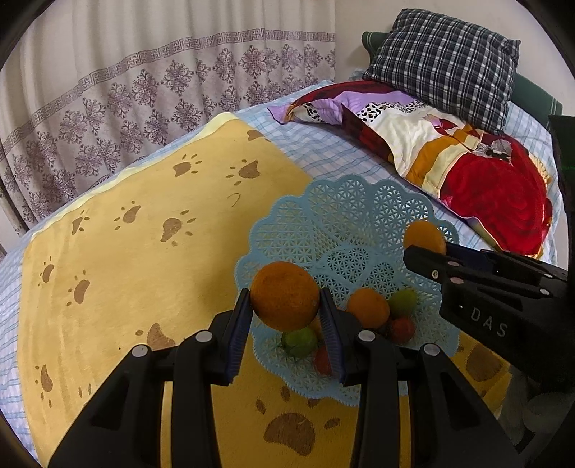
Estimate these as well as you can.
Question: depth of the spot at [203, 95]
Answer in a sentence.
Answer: The spot at [203, 95] lies at roughly 67.9 cm from the camera.

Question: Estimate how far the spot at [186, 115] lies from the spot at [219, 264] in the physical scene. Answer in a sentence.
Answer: The spot at [219, 264] and the spot at [186, 115] sit about 68.7 cm from each other.

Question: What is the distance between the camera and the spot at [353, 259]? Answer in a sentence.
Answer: The range from the camera to the spot at [353, 259] is 23.1 cm.

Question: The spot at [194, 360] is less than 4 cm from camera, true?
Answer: No

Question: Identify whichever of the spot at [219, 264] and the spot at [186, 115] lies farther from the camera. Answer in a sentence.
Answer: Of the pair the spot at [219, 264] and the spot at [186, 115], the one farther out is the spot at [186, 115].

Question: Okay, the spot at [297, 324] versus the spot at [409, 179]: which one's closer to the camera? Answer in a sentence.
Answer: Looking at the spot at [297, 324] and the spot at [409, 179], what sits nearer the lens is the spot at [297, 324].

